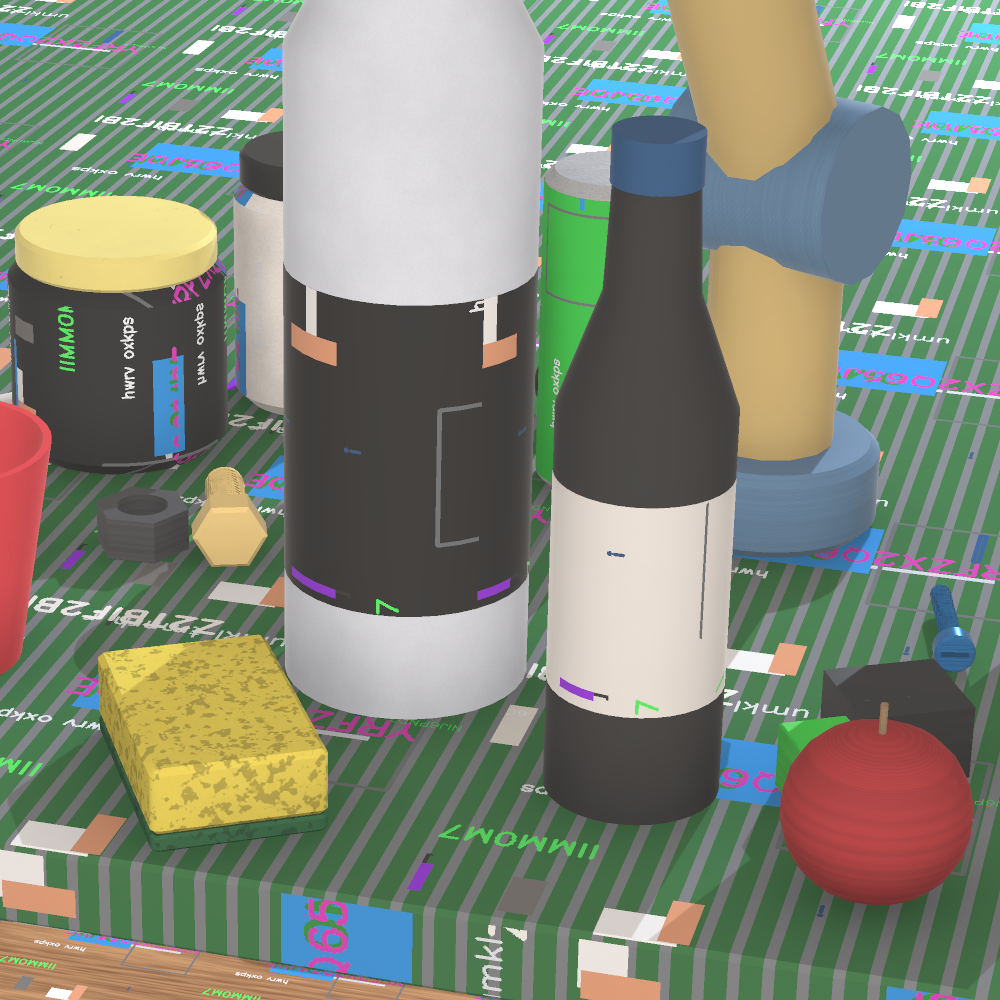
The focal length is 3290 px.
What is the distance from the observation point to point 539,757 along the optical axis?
113.3 cm

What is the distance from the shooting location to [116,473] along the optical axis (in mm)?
1349

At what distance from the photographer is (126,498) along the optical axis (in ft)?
4.222

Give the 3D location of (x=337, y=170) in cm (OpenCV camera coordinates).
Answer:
(-5.4, -10.9, 108.3)

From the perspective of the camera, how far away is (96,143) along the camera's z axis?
1.758 m

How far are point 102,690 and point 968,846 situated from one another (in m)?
0.299

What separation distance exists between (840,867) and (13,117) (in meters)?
0.918

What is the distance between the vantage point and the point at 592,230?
1287 millimetres

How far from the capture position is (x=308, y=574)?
115.2 cm

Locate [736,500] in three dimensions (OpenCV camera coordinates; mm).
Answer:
(92, 0, 1278)

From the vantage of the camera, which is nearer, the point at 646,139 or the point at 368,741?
the point at 646,139

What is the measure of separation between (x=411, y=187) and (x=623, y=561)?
0.142 meters

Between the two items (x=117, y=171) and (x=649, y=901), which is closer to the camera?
(x=649, y=901)

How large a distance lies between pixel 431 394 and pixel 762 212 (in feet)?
0.635

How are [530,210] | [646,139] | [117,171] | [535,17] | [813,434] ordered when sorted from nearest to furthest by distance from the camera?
[646,139]
[530,210]
[813,434]
[117,171]
[535,17]

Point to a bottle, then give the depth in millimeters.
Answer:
(643,507), 1045 millimeters

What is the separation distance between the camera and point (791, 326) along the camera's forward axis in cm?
126.7

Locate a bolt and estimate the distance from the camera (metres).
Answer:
(950, 636), 1.194 metres

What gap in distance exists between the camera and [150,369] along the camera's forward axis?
132.9cm
